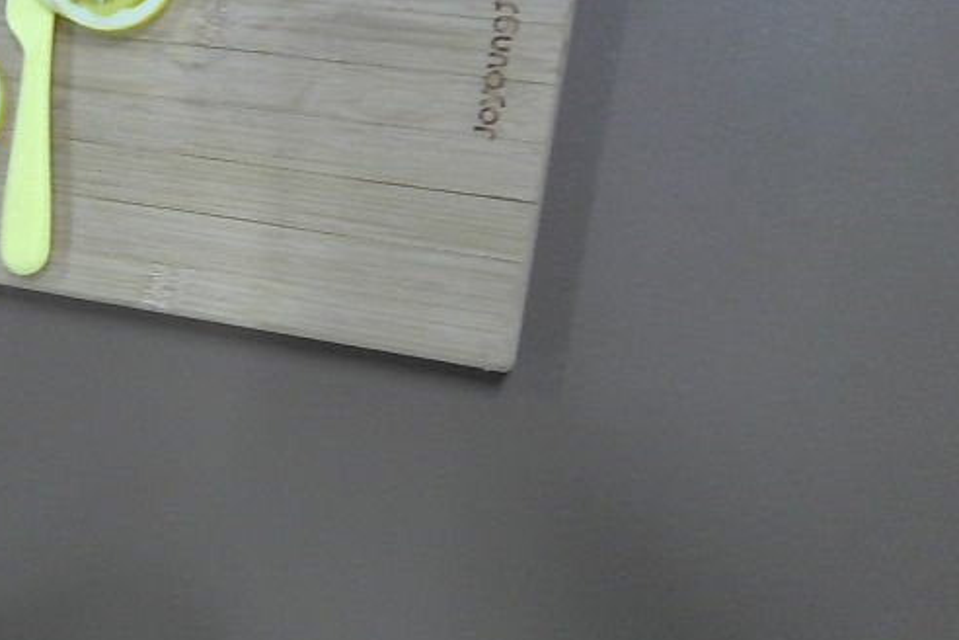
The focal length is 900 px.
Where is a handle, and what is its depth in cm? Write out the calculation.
Pixel: (28, 180)
Edge pixels: (24, 274), (27, 53)
Span in the image = √((27 − 24)² + (274 − 53)²) = 221 px
Actual span ≈ 9.2 cm
Distance = focal length × actual span / span in the image = 900 × 9.2 / 221 = 37.5 cm
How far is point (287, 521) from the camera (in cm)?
36.3
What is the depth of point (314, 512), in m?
0.36
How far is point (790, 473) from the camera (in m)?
0.33
